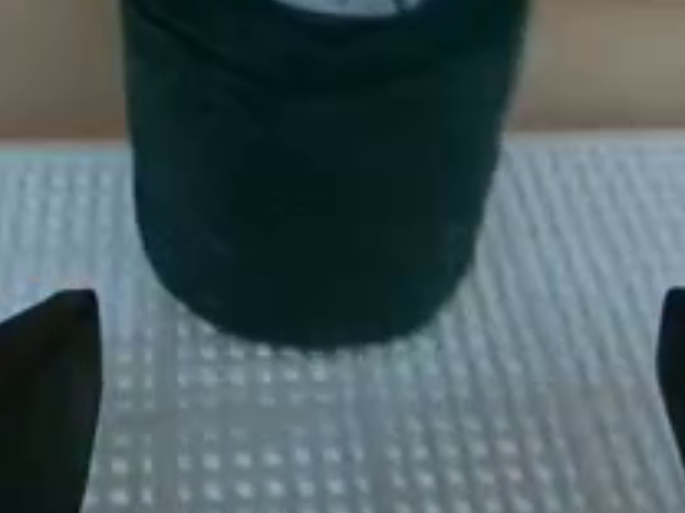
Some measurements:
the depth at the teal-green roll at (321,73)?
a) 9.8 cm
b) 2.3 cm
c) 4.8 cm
a)
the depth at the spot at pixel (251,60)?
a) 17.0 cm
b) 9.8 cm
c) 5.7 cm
b)
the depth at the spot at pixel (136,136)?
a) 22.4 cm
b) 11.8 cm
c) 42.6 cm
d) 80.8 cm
b)
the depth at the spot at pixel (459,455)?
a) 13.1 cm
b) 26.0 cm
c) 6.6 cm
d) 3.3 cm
a)
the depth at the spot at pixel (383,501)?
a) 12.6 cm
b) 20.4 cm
a)
